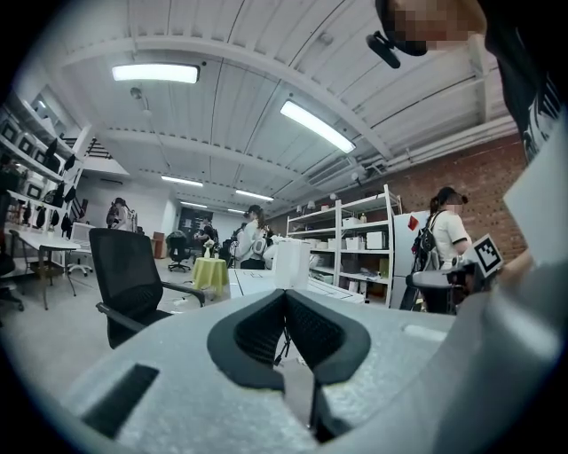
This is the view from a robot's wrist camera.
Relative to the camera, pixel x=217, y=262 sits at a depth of 215.6 centimetres.
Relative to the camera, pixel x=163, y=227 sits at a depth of 419.8 centimetres.
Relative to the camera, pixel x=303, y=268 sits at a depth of 51.5 centimetres.
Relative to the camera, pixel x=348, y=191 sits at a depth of 321.4 centimetres.
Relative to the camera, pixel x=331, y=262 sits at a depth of 309.8 centimetres.
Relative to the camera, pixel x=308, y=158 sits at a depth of 274.4 centimetres.
